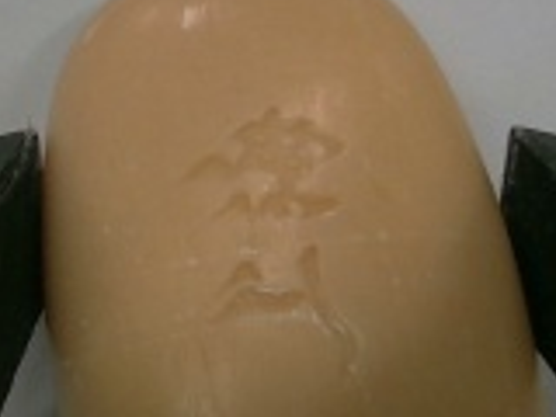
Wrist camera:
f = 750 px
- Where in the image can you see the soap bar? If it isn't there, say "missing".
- (286, 258)
